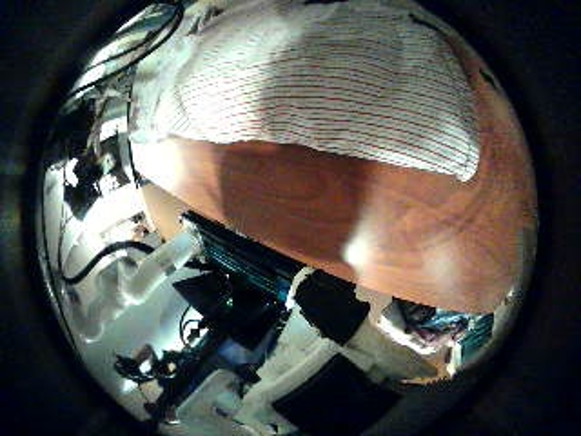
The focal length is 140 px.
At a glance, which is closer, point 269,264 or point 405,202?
point 405,202

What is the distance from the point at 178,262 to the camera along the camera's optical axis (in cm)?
35.6

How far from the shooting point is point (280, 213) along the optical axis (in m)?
0.159

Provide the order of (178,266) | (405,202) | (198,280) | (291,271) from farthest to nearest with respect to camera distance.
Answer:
(198,280)
(178,266)
(291,271)
(405,202)

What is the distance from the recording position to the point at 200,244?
421 mm

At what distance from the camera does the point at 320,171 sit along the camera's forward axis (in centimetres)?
11.9

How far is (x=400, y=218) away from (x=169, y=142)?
38.7 cm

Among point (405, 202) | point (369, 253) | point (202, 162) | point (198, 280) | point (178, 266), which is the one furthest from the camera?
point (198, 280)

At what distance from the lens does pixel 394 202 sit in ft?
0.324

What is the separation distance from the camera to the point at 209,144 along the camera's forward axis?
0.528ft

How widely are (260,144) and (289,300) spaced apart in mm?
368

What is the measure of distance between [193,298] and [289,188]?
483mm

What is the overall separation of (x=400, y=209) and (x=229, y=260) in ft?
1.409

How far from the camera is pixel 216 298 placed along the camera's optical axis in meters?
0.403

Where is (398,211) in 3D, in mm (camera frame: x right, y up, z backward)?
(100, 3, -100)

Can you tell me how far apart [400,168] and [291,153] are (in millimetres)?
96

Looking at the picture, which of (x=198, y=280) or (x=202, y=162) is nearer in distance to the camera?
(x=202, y=162)

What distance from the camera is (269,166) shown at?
139 millimetres

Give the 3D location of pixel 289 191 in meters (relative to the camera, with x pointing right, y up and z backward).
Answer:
(0.004, 0.024, -0.141)

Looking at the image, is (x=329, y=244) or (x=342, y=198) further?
(x=329, y=244)

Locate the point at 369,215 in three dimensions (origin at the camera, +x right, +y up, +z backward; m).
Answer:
(0.077, -0.001, -0.114)

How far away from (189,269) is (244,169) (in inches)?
21.22

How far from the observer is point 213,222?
16.48 inches
